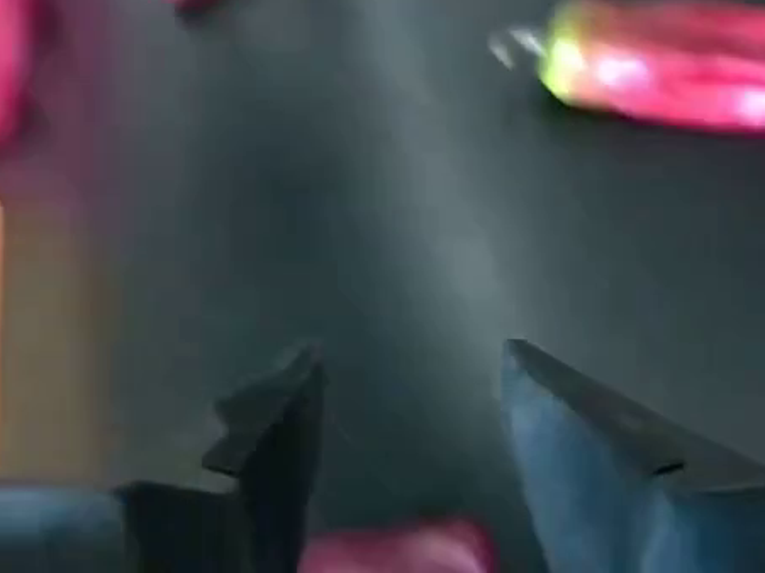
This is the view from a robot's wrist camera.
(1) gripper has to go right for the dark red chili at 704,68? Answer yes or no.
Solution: yes
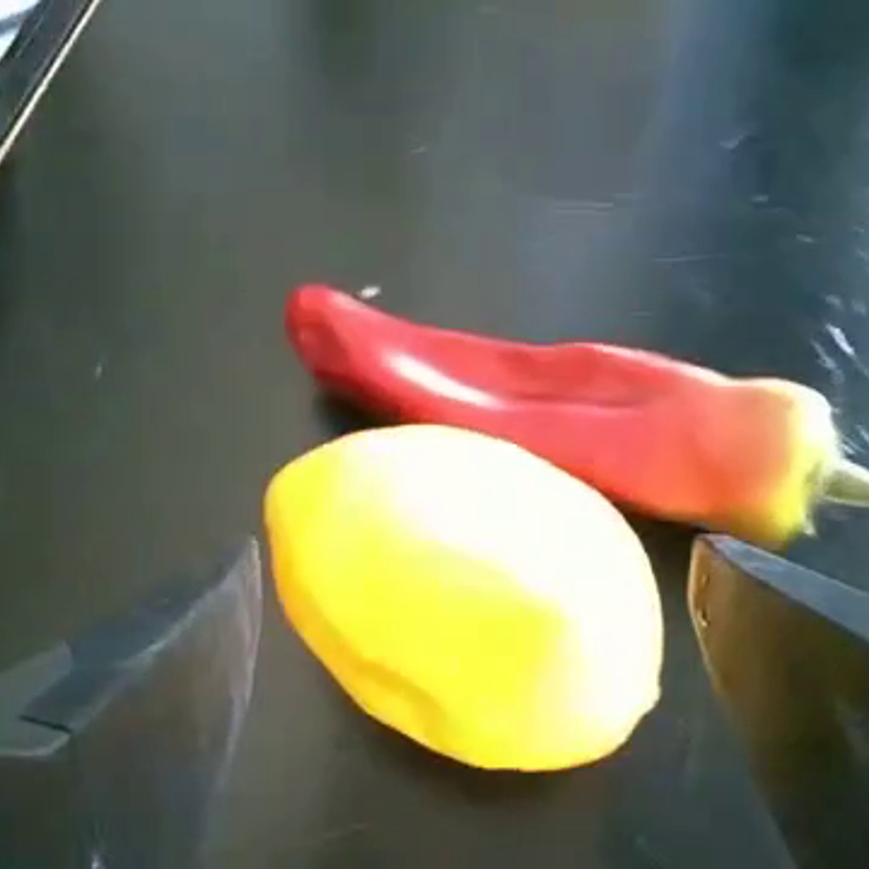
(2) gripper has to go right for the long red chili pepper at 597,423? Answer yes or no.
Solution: yes
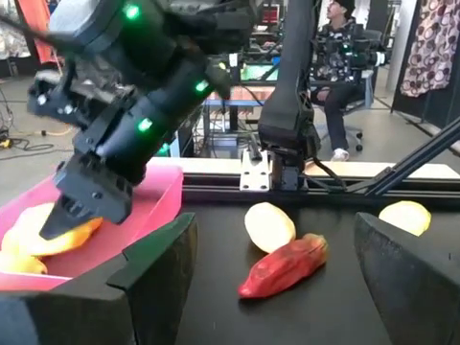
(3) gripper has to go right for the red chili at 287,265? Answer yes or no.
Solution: yes
